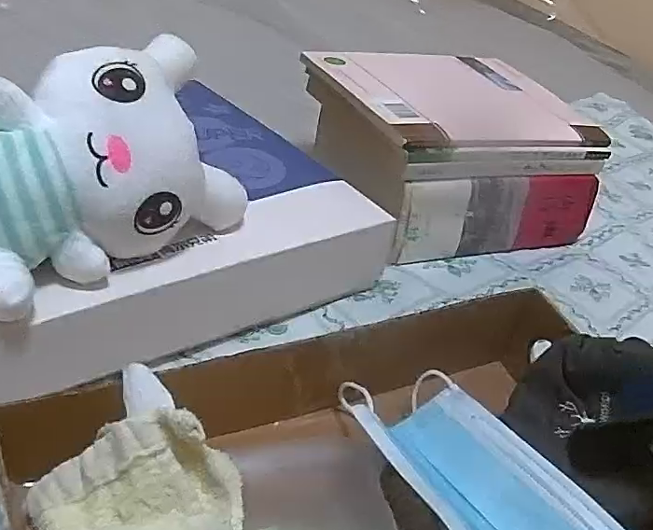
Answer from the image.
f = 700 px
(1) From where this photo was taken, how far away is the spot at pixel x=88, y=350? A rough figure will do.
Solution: About 36 cm
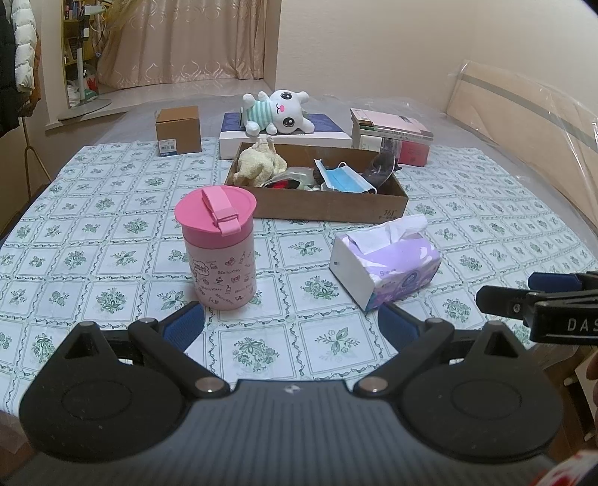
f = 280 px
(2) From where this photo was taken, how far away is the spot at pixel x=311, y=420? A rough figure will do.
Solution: About 5 cm
